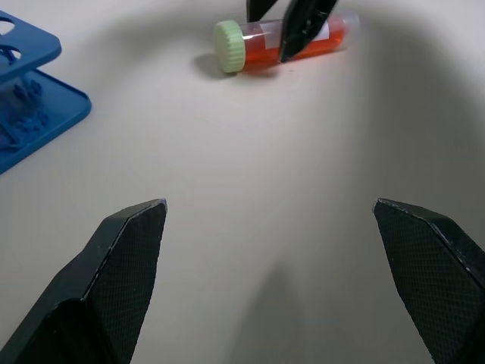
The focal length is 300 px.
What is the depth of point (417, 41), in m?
0.248
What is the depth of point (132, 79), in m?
0.208
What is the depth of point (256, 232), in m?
0.138
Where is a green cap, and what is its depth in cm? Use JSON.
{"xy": [228, 34], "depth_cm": 20.1}
